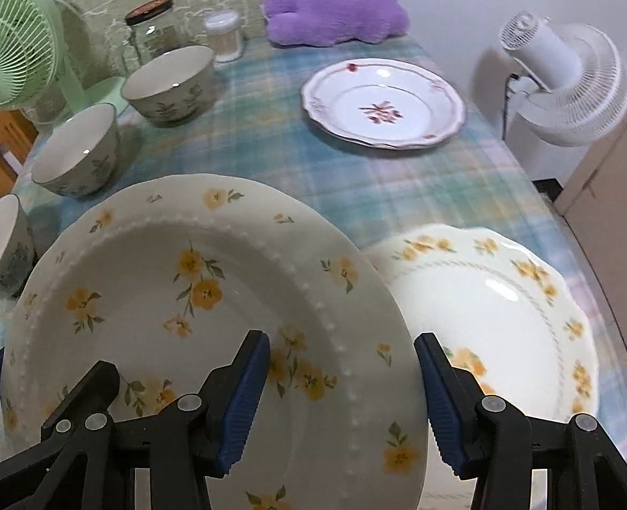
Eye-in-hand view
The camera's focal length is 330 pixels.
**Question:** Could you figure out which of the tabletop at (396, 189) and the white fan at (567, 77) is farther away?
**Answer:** It's the white fan.

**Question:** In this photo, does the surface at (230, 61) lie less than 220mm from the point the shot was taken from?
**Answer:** no

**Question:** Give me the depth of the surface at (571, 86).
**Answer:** Depth: 407mm.

